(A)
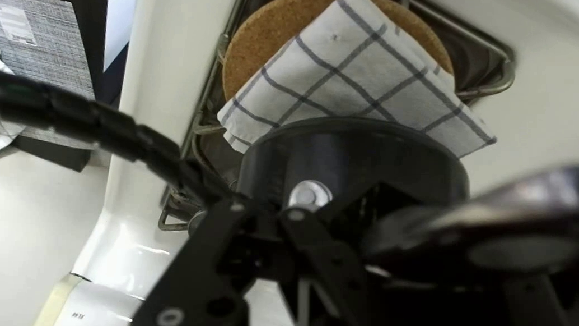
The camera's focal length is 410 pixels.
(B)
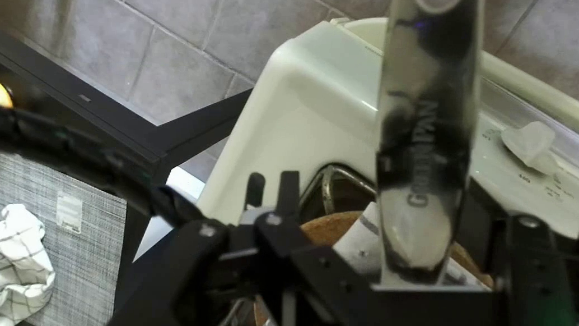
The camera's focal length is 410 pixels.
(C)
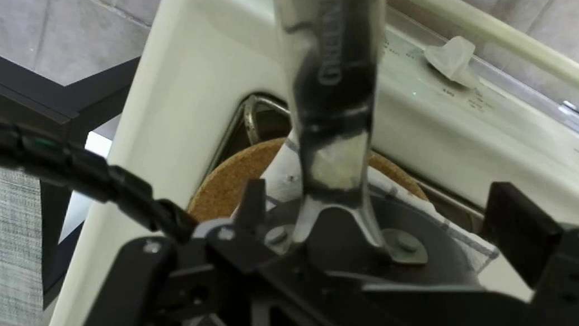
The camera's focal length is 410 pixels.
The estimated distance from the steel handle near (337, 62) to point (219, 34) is 157 mm.
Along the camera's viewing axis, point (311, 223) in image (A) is 120 mm out.
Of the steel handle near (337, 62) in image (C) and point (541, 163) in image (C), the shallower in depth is the steel handle near (337, 62) in image (C).
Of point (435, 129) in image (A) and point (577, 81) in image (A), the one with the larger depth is point (577, 81) in image (A).
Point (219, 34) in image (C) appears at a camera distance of 275 mm.
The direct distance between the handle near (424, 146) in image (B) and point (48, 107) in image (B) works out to 632 mm.
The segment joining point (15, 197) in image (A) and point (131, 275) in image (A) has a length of 362 mm.
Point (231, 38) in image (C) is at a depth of 276 mm.
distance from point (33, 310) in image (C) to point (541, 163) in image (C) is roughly 714 mm
